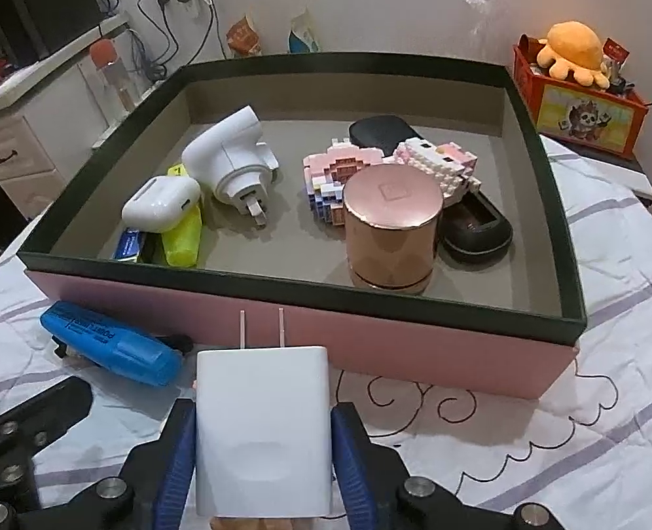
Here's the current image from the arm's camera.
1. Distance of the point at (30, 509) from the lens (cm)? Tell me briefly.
From where the picture was taken, the point at (30, 509) is about 7.7 centimeters away.
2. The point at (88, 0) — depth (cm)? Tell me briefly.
The camera sees the point at (88, 0) at a depth of 86.9 centimeters.
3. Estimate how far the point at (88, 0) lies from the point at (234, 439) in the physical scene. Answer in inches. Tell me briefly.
The point at (88, 0) lies at a distance from the point at (234, 439) of about 52.3 inches.
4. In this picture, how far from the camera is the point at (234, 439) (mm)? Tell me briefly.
The range from the camera to the point at (234, 439) is 101 millimeters.
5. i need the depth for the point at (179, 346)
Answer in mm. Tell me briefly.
In this image, the depth of the point at (179, 346) is roughly 194 millimeters.
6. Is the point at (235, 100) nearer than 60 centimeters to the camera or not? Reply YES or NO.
YES
